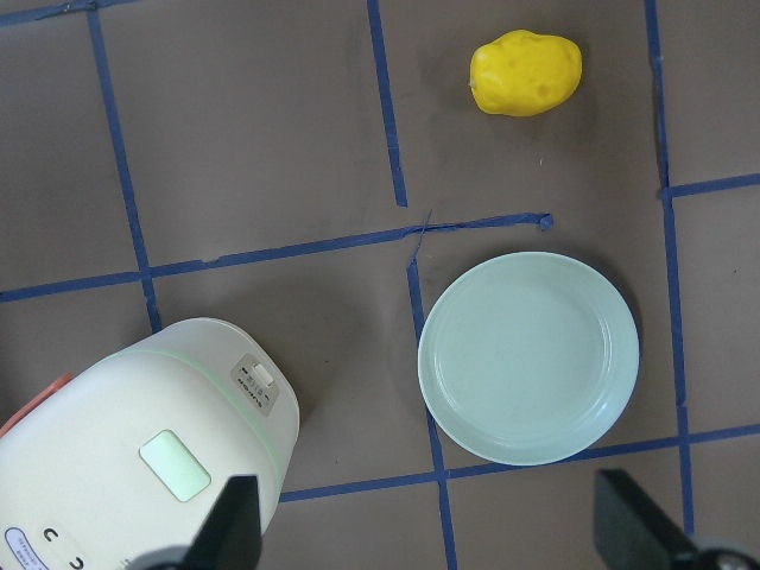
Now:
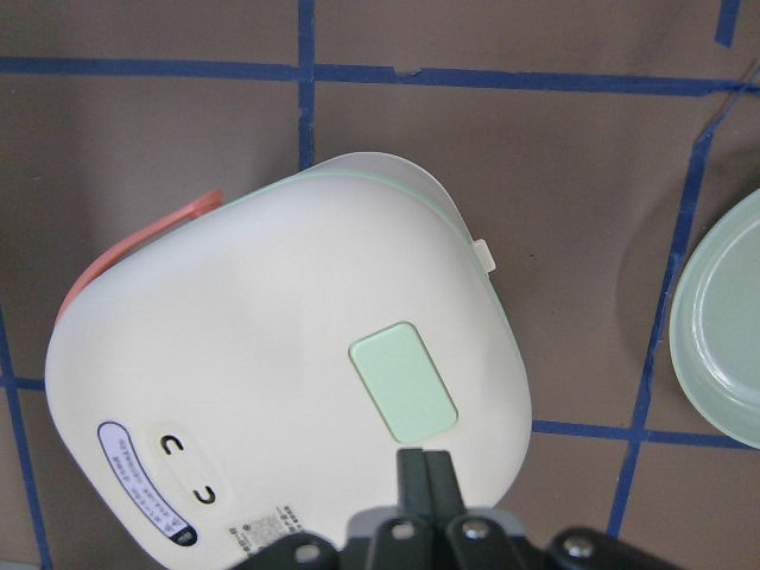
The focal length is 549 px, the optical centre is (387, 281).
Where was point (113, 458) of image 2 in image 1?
[17, 552]
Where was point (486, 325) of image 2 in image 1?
[218, 422]
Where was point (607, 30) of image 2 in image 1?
[329, 212]
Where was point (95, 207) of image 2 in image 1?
[15, 391]
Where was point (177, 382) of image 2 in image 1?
[46, 494]
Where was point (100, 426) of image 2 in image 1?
[6, 532]
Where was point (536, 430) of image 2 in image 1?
[365, 488]
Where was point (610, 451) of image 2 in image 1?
[427, 492]
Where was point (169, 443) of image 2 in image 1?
[49, 534]
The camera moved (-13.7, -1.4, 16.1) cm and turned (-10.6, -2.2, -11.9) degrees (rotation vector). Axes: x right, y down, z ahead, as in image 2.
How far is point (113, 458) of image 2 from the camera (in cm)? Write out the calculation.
Same point in image 1: (17, 552)
Lens distortion: small
Without the rotation = (17, 552) rotated by (10.6, 2.2, 11.9) degrees = (33, 360)
Parallax in y = 360 - 458 = -98 px
Pixels from centre = 360 - 281 = 79 px
Depth = (focal length * move down - pixels from centre * move ahead) / parallax = (549 * (-1.4) - 79 * 16.1) / (-98) = (-768.6 - 1271.9) / (-98) = -2040.5 / (-98) = 20.8 cm
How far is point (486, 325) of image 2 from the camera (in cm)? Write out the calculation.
Same point in image 1: (218, 422)
Lens distortion: small
Without the rotation = (218, 422) rotated by (10.6, 2.2, 11.9) degrees = (230, 283)
Parallax in x = 230 - 486 = -256 px
Pixels from centre = 230 - 387 = -157 px
Depth = (focal length * move right - pixels from centre * move ahead) / parallax = (549 * (-13.7) - (-157) * 16.1) / (-256) = (-7521.3 - (-2527.7)) / (-256) = -4993.6 / (-256) = 19.5 cm
